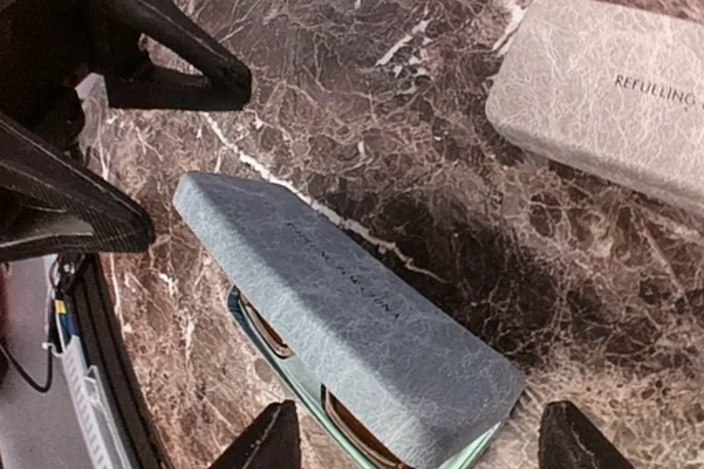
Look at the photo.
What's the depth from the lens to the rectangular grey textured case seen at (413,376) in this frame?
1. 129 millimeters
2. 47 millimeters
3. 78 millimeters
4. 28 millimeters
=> 1
